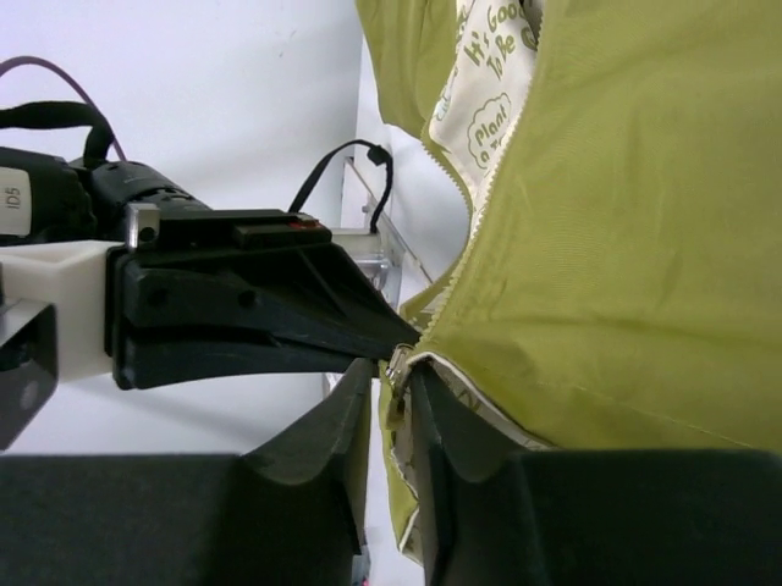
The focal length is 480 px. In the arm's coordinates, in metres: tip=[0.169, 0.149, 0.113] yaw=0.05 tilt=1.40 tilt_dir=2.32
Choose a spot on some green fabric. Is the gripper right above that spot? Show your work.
Green fabric: at (612, 311)
Where the gripper would land: (575, 359)
Error right in the image ≈ 0.007 m
Error up in the image ≈ 0.017 m
Image right, in the arm's axes = (cos(yaw), sin(yaw)) = (cos(0.05), sin(0.05)) = (0.999, 0.050)
Image up, in the arm's axes = (-sin(yaw), cos(yaw)) = (-0.050, 0.999)
Move = error right × image right + error up × image up = 0.007 × (0.999, 0.050) + 0.017 × (-0.050, 0.999) = (0.006, 0.017) m
Goal = tip + move = (0.169, 0.149) + (0.006, 0.017) = (0.175, 0.166) m
Distance to move = √(0.006² + 0.017²) = 0.018 m
Lined up (within 0.02 m)? 0.018 < 0.02, so yes
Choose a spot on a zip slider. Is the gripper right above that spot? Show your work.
Zip slider: at (397, 371)
Where the gripper would land: (575, 359)
Error right in the image ≈ 0.012 m, ignoring height (the point only appears left of the landing spot because of the viewpoint)
Error up in the image ≈ 0.000 m
Image right, in the arm's axes = (cos(yaw), sin(yaw)) = (cos(0.05), sin(0.05)) = (0.999, 0.050)
Image up, in the arm's axes = (-sin(yaw), cos(yaw)) = (-0.050, 0.999)
Move = error right × image right + error up × image up = 0.012 × (0.999, 0.050) + 0.000 × (-0.050, 0.999) = (0.012, 0.001) m
Goal = tip + move = (0.169, 0.149) + (0.012, 0.001) = (0.181, 0.150) m
Distance to move = √(0.012² + 0.001²) = 0.012 m
Lined up (within 0.02 m)? 0.012 < 0.02, so yes
